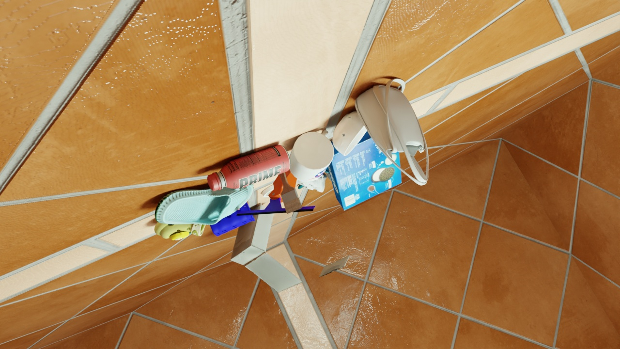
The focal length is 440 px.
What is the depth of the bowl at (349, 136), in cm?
100.7
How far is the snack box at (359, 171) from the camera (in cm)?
124.0
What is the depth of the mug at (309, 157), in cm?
103.1
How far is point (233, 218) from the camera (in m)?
1.18
